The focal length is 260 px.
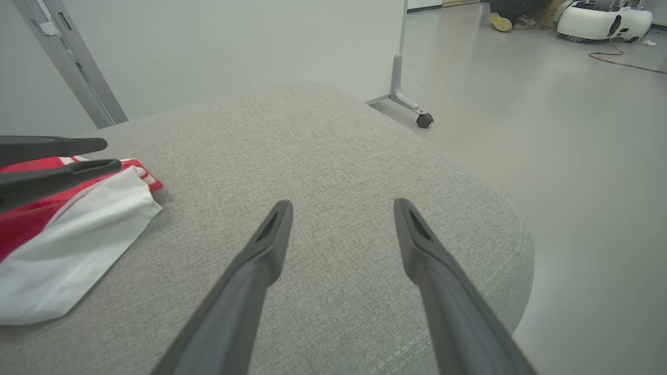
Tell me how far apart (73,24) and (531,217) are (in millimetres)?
1200

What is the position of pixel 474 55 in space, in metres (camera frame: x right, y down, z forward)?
(1.006, -0.942, 1.784)

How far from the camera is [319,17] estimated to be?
2.532 ft

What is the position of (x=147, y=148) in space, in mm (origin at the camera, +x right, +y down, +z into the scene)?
(-224, -48, 305)

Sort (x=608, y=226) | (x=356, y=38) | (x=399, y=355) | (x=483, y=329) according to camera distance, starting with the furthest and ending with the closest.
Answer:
(x=356, y=38), (x=608, y=226), (x=399, y=355), (x=483, y=329)

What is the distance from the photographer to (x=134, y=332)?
0.513 ft

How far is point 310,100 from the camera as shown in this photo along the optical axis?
1.344 ft

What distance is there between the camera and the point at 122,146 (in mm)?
312

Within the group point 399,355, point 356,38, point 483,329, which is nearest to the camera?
point 483,329

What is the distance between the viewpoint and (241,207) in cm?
23.2

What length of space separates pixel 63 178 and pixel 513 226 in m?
0.35

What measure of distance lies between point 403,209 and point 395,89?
1.10 m

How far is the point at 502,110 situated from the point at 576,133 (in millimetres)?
297

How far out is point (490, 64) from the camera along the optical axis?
1.64 metres

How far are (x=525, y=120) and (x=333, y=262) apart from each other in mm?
1274

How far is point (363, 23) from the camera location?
0.86 meters

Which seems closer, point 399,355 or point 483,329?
point 483,329

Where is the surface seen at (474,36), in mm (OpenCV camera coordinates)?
(1232, -1318, 2175)

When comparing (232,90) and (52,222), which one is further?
(232,90)

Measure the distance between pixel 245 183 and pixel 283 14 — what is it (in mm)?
673

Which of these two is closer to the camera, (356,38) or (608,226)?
(608,226)

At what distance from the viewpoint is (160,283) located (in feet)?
0.59

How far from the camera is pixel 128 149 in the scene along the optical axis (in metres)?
0.30
